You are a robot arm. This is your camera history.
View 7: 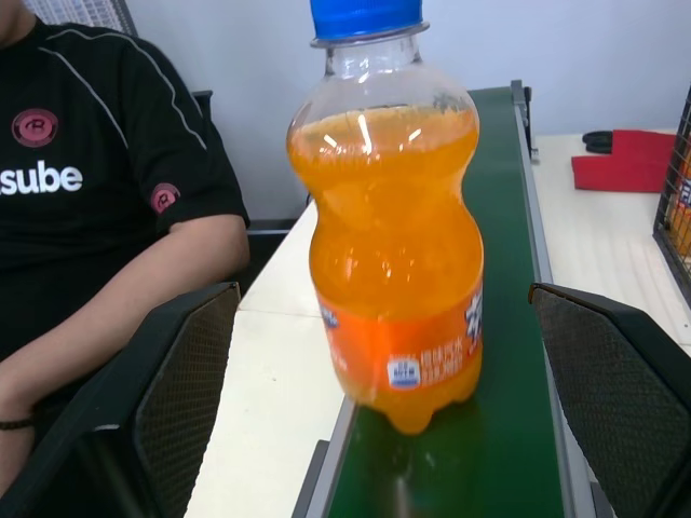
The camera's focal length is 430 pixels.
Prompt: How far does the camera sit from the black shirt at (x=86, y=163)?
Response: 55.3 cm.

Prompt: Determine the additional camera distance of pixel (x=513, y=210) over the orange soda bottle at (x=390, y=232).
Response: 15.0 cm.

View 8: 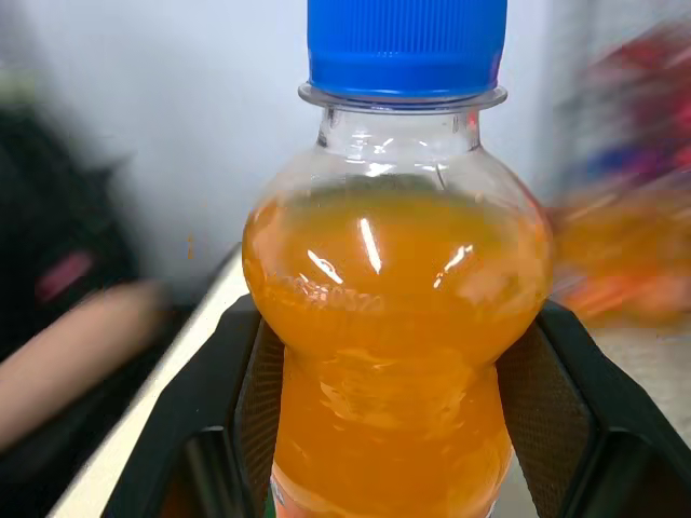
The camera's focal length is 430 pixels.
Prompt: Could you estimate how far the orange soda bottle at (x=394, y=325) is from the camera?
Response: 6.4 cm.

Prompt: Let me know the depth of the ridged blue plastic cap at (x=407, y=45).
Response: 5.6 cm.

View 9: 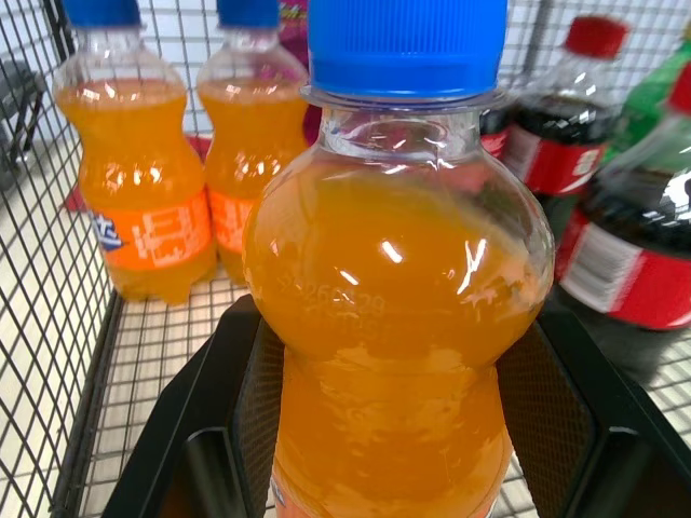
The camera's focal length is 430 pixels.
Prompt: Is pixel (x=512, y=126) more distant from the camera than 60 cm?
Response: No.

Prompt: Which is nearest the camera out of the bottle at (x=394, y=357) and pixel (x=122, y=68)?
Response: The bottle at (x=394, y=357).

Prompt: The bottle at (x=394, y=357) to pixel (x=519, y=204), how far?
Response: 3.3 cm.

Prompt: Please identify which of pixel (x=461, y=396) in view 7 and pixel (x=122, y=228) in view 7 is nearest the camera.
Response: Pixel (x=461, y=396) in view 7.

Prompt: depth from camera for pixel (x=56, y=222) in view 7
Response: 55.0 cm.

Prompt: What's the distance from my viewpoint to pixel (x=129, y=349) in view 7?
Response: 6.7 cm.

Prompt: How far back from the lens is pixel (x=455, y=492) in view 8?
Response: 8.7 cm.

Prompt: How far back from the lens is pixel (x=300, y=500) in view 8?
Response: 9.3 cm.

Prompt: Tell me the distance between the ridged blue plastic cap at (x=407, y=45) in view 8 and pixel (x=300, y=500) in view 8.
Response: 9.1 cm.

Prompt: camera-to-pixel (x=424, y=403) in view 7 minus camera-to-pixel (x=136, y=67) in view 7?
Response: -40.2 cm.

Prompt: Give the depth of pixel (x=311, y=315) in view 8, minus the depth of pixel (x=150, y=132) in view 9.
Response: -14.7 cm.

